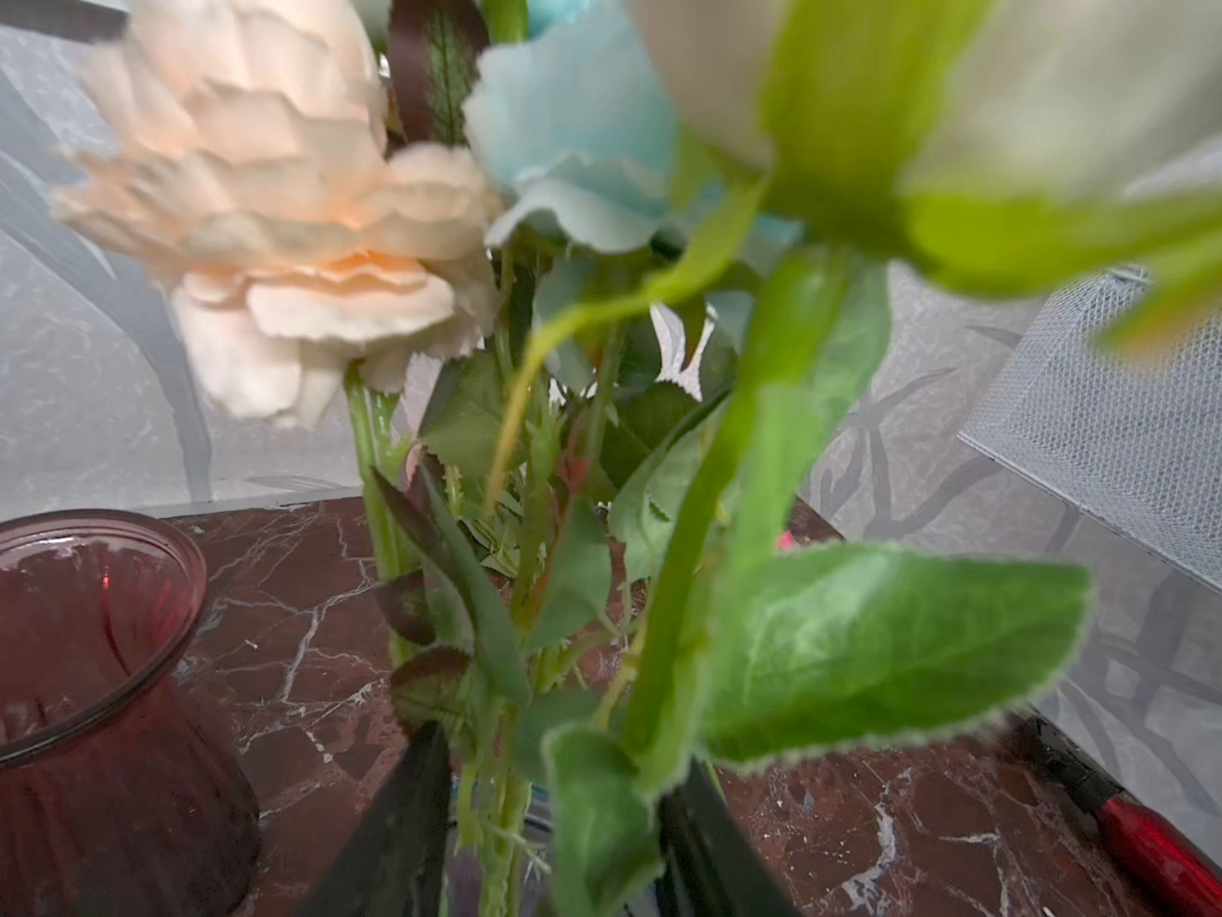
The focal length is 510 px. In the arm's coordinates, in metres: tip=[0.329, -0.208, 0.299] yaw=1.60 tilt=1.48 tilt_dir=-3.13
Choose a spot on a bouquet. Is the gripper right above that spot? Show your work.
Bouquet: pixel (444, 179)
Going straight down, the gripper lands: below the picture
Gap right in the picture ~ -0.034 m
Gap up in the picture ~ 0.041 m
Picture right, in the arm's axes = (cos(yaw), sin(yaw)) = (cos(1.60), sin(1.60)) = (-0.029, 1.000)
Picture up, in the arm's axes = (-sin(yaw), cos(yaw)) = (-1.000, -0.029)
Move = gap right * picture right + gap up * picture up = -0.034 * (-0.029, 1.000) + 0.041 * (-1.000, -0.029) = (-0.040, -0.035) m
Goal = tip + move = (0.329, -0.208) + (-0.040, -0.035) = (0.289, -0.243) m
Distance to move = sqrt((-0.040)**2 + (-0.035)**2) = 0.053 m
Lined up (within 0.02 m)? 0.053 >= 0.02, so no
